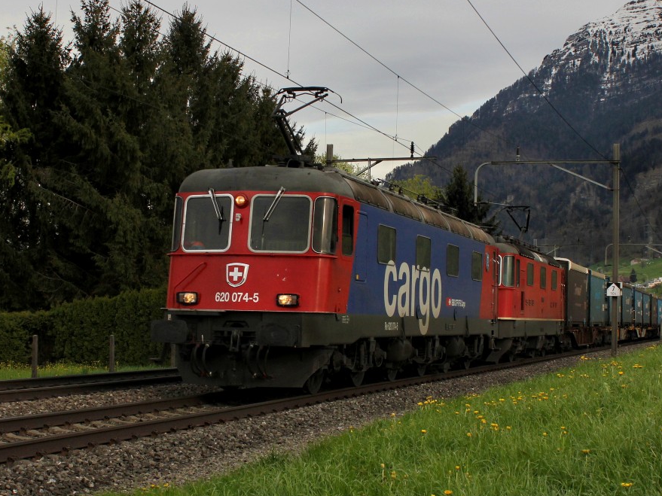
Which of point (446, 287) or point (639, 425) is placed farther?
point (446, 287)

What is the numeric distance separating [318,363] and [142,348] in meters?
12.8

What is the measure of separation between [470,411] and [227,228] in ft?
18.0

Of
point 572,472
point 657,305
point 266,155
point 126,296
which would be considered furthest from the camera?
point 657,305

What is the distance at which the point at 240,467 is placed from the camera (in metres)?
7.56

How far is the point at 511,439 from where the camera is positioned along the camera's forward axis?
6842 mm

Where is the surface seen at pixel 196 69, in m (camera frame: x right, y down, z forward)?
(-5.84, -7.79, 37.83)

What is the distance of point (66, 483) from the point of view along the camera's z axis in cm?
790

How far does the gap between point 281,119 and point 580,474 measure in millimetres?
10975

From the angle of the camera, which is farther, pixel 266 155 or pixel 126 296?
pixel 266 155

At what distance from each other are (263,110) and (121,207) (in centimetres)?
1144

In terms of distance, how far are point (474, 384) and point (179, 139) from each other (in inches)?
698

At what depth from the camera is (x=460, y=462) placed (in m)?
6.16

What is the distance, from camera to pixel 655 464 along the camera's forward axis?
5353 mm

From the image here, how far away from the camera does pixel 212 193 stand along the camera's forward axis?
1354cm

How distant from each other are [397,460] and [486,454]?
0.68 meters

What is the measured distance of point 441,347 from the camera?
19034 millimetres

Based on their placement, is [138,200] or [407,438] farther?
[138,200]

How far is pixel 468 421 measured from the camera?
27.7 ft

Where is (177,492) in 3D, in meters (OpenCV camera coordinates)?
(-1.07, 1.71, 6.04)

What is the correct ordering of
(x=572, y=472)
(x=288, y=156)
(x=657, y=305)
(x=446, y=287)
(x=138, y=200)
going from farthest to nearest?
(x=657, y=305) → (x=138, y=200) → (x=446, y=287) → (x=288, y=156) → (x=572, y=472)

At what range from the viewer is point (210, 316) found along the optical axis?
12.9 meters

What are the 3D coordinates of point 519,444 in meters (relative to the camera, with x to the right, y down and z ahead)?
(1.46, 1.53, 6.57)
